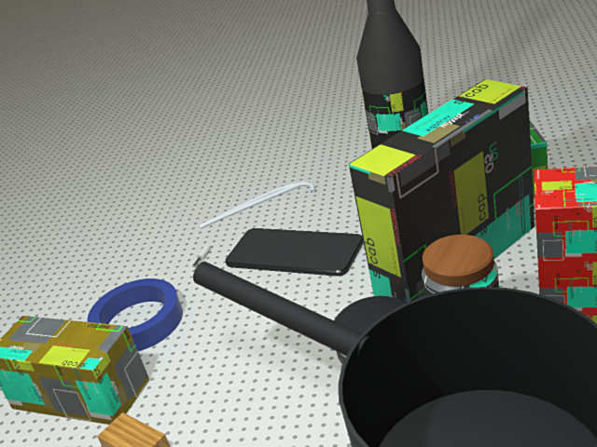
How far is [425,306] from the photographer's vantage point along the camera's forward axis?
2.090ft

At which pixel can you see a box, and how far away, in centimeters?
[71, 369], 71.8 centimeters

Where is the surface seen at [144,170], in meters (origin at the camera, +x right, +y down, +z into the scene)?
(-0.243, -0.083, 1.219)

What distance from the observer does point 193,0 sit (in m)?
2.042

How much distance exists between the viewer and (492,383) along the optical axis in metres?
0.679

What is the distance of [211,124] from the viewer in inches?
52.00

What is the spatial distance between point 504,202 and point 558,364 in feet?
0.791

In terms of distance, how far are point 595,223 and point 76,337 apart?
0.488 m

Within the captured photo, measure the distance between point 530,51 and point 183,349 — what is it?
2.699 feet

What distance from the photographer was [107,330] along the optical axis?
2.475 ft

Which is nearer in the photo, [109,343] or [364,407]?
[364,407]

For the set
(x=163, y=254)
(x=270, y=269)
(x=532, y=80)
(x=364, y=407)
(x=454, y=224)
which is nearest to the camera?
(x=364, y=407)

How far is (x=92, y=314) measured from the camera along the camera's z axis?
871 mm

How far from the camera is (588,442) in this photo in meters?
0.616

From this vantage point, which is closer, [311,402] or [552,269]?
[552,269]

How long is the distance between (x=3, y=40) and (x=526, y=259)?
1718 mm

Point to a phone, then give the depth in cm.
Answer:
[296, 251], 92.3 cm

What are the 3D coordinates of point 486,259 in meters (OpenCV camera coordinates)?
(0.163, 0.031, 0.672)

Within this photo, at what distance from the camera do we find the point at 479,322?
2.120 ft
